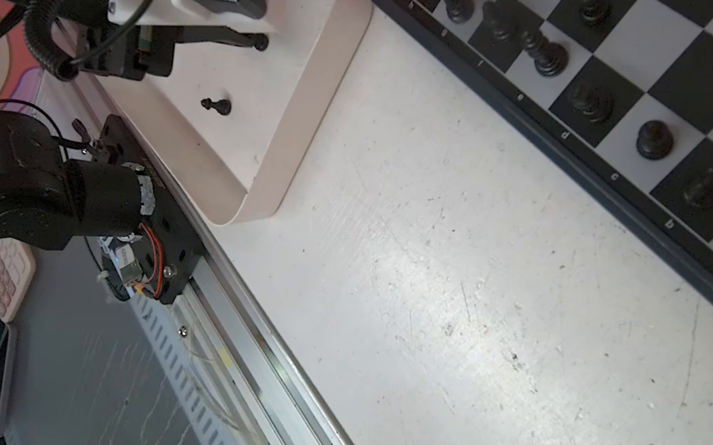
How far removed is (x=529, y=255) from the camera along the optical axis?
23.2 cm

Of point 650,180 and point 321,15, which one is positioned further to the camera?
point 321,15

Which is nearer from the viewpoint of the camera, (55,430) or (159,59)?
(159,59)

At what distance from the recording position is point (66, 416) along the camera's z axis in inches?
21.02

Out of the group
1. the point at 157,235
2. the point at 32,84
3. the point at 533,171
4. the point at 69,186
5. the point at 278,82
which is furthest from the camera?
the point at 32,84

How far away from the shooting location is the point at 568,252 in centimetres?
22.1

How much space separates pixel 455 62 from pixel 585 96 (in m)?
0.067

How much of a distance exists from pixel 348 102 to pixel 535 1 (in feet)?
0.426

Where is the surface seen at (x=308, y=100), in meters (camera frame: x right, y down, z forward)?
(-0.031, -0.072, 0.296)

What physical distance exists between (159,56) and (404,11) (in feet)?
0.469

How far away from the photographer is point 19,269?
59.5 cm

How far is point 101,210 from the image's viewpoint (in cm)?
39.4

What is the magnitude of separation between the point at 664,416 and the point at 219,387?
308 millimetres

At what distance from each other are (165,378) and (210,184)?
18.1 cm

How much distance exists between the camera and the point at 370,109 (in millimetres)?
296

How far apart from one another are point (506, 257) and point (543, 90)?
0.080 m

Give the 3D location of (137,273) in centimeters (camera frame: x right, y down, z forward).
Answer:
(-20.1, 4.4, 42.4)

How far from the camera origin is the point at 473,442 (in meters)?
0.245

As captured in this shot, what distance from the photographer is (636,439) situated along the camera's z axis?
20.1 centimetres

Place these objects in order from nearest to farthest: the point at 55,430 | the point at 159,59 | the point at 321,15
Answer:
the point at 159,59 < the point at 321,15 < the point at 55,430

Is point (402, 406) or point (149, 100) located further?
point (149, 100)

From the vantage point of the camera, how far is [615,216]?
7.49 inches

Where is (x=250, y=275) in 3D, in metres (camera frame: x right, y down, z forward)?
(-0.083, 0.040, 0.359)
